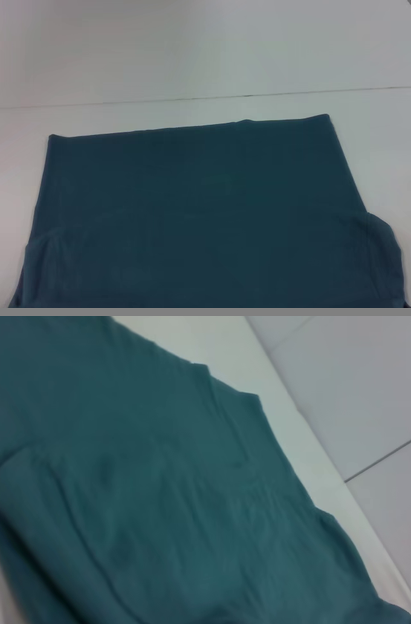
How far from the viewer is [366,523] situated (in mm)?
927

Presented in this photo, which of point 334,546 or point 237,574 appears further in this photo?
point 334,546

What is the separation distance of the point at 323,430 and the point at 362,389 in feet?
0.382

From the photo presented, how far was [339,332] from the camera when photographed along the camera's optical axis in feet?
3.412

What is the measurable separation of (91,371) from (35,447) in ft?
0.421

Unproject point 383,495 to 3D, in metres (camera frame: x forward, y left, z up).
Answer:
(0.939, -0.360, -0.051)

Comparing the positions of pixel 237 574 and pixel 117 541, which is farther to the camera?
pixel 237 574

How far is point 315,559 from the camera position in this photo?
1.800 ft

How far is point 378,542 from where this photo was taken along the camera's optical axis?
905mm

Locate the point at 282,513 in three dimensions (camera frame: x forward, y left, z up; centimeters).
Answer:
(55.5, -9.3, -5.2)

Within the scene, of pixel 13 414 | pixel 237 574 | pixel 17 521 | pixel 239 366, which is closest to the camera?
pixel 17 521

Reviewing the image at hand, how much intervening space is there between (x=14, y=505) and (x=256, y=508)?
301 mm

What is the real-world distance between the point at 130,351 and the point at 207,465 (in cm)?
14.5

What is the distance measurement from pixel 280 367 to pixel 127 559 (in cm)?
90.9

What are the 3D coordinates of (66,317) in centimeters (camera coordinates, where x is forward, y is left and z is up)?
(40.5, 12.5, 13.8)

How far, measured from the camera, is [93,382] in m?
0.376

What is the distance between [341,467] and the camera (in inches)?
39.05

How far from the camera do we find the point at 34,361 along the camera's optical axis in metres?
0.328

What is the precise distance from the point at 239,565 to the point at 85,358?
22.4 centimetres

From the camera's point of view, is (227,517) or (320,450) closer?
(227,517)

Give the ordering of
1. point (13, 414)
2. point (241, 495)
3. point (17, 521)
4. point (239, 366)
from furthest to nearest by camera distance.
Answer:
1. point (239, 366)
2. point (241, 495)
3. point (13, 414)
4. point (17, 521)

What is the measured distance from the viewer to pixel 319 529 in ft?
2.063

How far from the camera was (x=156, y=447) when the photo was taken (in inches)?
15.63
